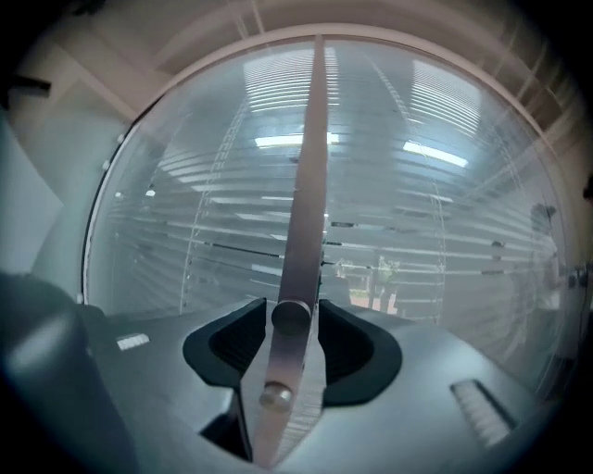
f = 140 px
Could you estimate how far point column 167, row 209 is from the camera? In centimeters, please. 22.7 centimeters
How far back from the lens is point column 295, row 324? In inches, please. 3.7 inches
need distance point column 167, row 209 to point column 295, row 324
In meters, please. 0.321 meters
